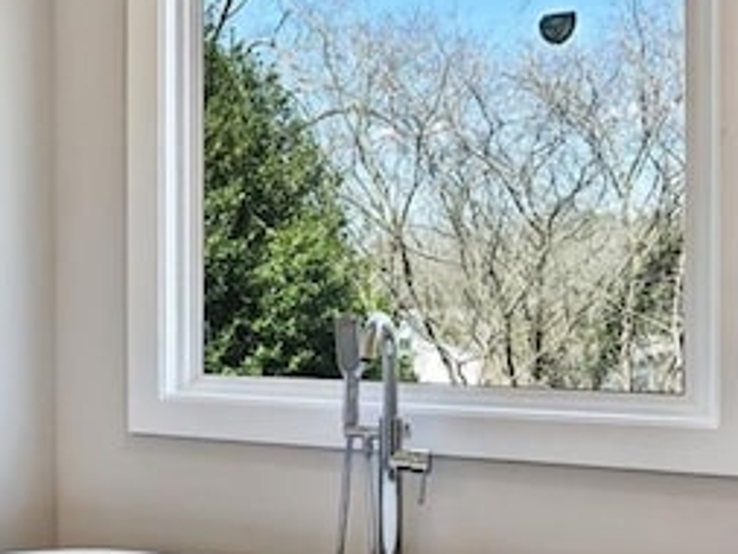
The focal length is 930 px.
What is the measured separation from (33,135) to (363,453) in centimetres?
117

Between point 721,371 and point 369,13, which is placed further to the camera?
point 369,13

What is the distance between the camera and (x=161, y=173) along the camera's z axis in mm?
2329

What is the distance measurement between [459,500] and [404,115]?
93 cm

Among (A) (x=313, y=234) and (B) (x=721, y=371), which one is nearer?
(B) (x=721, y=371)

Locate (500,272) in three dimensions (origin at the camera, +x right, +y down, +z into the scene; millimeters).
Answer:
(289, -8, 2304)

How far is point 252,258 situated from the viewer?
2446 mm

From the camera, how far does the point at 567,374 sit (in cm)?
225

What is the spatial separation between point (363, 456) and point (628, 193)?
82 cm

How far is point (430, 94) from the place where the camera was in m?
2.36

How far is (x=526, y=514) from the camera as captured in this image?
82.7 inches

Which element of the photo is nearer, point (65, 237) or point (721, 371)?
point (721, 371)

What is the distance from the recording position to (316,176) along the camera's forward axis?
2.42 metres

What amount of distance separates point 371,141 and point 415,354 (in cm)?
54

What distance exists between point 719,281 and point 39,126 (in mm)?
1616

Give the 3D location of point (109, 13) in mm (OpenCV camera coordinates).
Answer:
(-684, -700, 2386)

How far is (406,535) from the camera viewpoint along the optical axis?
2147 millimetres

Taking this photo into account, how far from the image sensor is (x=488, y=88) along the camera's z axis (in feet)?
7.62

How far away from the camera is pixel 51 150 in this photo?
7.86 ft

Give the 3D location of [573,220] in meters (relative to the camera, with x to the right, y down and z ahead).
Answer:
(0.44, -0.13, 2.26)

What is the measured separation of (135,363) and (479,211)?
3.03 feet
